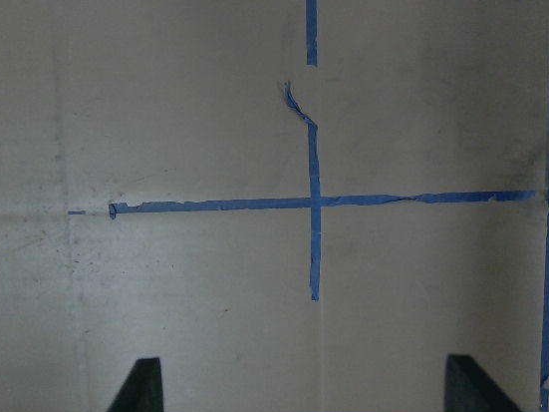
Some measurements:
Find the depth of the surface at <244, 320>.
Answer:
roughly 18.9 inches
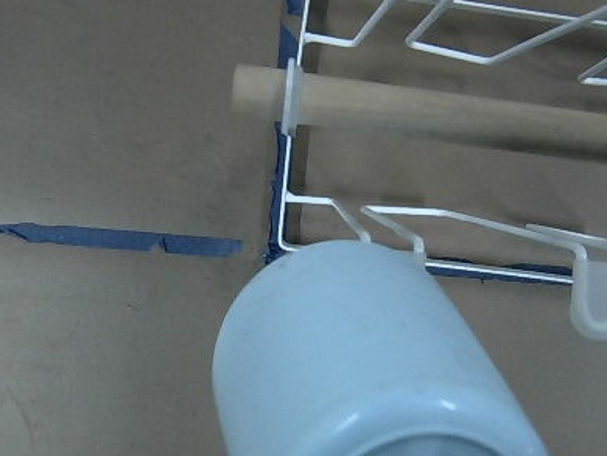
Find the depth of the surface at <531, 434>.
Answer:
roughly 5.2 inches
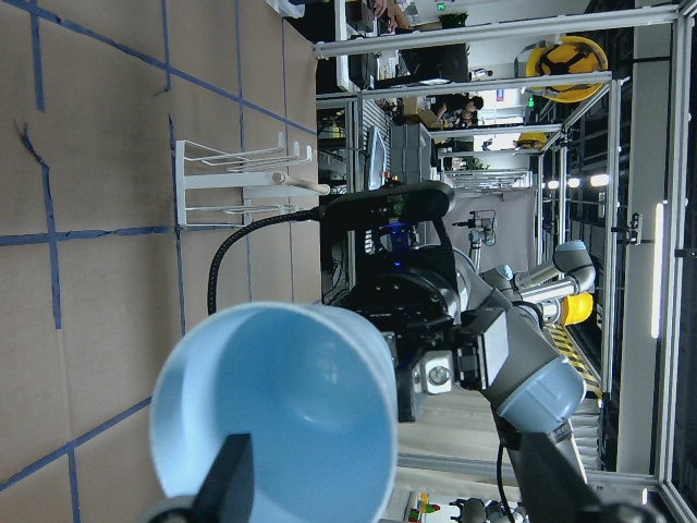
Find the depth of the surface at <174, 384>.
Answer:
roughly 6.0 inches
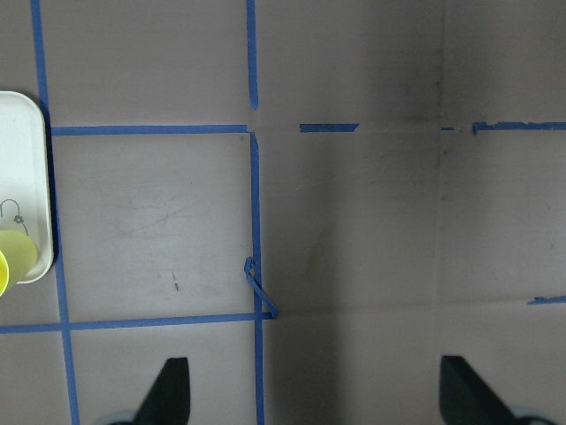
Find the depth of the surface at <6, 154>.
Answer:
roughly 18.5 inches
